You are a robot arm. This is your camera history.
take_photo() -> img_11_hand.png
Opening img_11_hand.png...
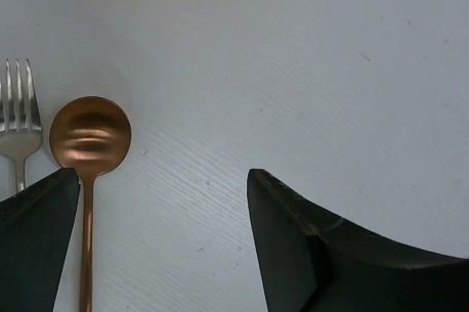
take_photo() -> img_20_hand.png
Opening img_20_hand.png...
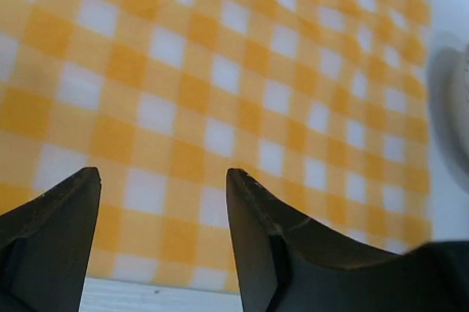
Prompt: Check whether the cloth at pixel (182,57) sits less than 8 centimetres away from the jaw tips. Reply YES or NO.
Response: NO

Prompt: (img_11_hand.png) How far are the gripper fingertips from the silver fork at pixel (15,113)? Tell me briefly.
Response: 13.4 centimetres away.

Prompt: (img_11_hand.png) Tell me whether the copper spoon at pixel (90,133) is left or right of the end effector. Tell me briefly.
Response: I'd say left.

